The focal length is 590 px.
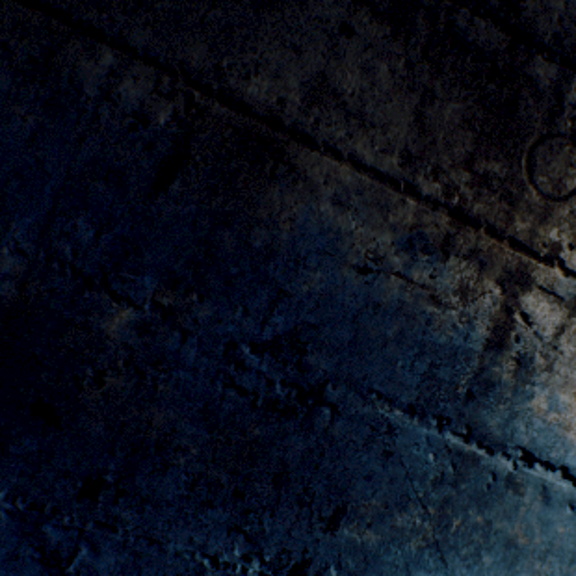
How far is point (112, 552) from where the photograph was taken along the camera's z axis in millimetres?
891

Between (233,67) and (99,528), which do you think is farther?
(233,67)

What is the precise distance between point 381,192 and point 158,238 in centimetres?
36

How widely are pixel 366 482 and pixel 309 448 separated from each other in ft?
0.38

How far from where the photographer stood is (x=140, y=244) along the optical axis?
94 cm

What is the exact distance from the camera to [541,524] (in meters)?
0.99

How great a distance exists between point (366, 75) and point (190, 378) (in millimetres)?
560

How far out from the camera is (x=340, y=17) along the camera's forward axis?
101cm

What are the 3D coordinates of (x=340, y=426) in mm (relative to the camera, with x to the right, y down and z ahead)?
(89, 232, 956)

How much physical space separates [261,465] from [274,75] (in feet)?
2.01

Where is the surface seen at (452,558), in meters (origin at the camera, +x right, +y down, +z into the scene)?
(0.29, 0.48, 0.96)

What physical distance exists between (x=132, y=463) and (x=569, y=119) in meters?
0.94

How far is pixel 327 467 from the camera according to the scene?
95cm

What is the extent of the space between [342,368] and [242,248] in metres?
0.25

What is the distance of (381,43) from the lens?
1017mm

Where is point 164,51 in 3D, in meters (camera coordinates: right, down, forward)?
(-0.18, -0.34, 0.97)

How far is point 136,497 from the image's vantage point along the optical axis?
35.6 inches

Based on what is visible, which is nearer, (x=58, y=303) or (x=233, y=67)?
(x=58, y=303)

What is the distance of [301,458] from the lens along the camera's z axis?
943 mm

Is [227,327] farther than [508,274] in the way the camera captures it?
No

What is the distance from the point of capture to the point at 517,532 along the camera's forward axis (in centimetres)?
98
